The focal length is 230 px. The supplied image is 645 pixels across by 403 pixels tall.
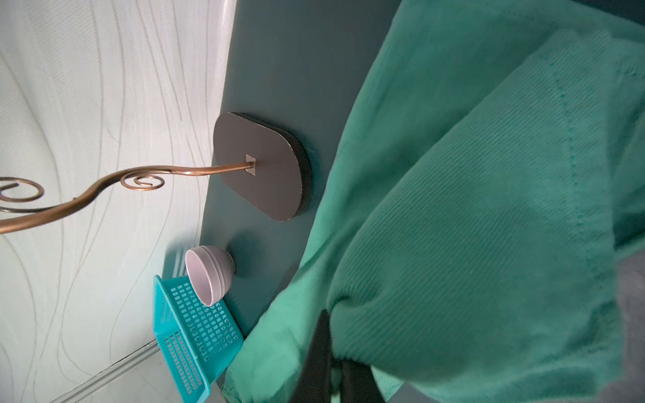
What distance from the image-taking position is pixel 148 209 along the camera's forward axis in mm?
443

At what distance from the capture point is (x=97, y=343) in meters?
0.587

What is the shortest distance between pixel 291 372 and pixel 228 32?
51.7 centimetres

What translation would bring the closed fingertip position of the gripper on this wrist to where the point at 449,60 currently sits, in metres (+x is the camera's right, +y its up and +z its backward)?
(0.092, 0.146, -0.073)

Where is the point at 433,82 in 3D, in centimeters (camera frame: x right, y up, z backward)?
(8.5, 8.5, -17.8)

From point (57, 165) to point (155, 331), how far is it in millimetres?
570

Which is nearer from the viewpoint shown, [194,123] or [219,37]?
[219,37]

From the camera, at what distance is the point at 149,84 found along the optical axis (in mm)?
325

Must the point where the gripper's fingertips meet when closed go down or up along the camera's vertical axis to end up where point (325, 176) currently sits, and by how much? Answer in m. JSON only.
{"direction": "up", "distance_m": 0.075}

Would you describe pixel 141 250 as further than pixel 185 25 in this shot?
Yes

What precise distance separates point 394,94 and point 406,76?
0.015 metres

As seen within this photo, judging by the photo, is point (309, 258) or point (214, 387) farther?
point (214, 387)

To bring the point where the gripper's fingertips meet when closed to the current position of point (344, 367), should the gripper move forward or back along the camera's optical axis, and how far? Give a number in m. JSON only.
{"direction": "back", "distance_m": 0.024}

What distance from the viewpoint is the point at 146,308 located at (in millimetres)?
628

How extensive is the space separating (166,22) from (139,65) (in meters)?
0.065

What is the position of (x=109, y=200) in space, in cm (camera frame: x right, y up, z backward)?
(-36.9, -0.4, -38.6)

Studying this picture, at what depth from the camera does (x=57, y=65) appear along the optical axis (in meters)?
0.259

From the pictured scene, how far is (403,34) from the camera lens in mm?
182

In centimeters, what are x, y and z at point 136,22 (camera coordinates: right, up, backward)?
(-23.4, 20.3, -27.9)

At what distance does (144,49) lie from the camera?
29.8cm

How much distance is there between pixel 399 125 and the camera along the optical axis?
7.82 inches

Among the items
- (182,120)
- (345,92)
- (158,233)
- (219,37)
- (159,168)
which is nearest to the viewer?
(345,92)

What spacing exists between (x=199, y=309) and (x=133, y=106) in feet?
1.301

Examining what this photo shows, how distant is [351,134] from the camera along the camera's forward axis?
0.225 m

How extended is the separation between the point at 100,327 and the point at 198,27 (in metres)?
0.692

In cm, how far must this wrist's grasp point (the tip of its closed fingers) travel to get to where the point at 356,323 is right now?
2.2

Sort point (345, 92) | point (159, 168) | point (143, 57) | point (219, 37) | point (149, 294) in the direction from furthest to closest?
point (149, 294)
point (219, 37)
point (143, 57)
point (159, 168)
point (345, 92)
